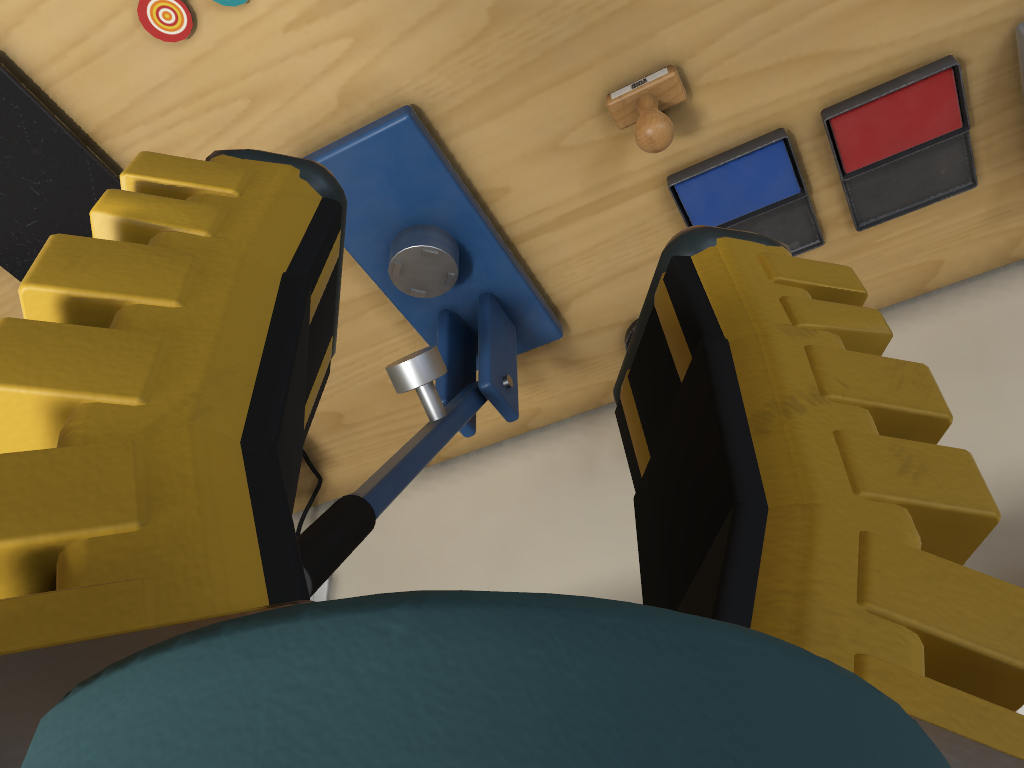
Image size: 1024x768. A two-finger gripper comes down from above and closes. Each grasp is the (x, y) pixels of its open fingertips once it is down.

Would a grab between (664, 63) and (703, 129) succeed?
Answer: No

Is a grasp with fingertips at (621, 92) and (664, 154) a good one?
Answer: Yes

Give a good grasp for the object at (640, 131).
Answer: [[614, 143], [688, 94]]

